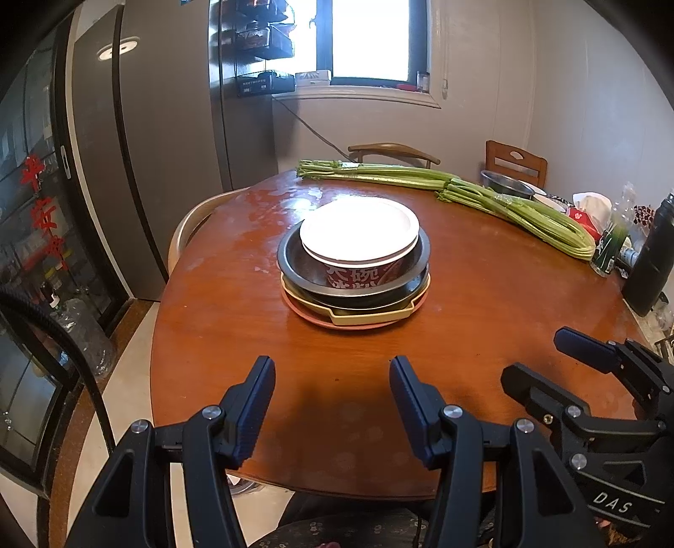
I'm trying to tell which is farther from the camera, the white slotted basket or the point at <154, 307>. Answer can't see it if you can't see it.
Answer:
can't see it
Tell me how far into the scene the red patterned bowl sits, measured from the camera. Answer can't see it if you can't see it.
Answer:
20.0 centimeters
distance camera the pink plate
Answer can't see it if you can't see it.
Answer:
22.6 centimeters
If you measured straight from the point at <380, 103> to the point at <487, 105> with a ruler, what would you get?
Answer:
62.6 centimeters
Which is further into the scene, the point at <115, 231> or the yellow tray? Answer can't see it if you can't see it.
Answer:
the point at <115, 231>
